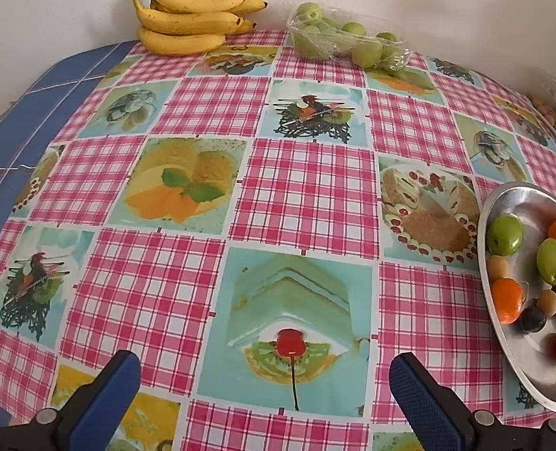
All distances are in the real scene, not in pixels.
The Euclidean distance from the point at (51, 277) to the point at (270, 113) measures 284 mm.
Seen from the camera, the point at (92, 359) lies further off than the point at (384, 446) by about 29 mm.
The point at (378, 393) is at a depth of 173 mm.
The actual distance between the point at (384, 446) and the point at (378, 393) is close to 39 mm.
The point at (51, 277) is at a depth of 216 mm.
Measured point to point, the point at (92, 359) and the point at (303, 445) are 167 mm apart.
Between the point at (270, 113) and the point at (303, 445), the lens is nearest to the point at (303, 445).
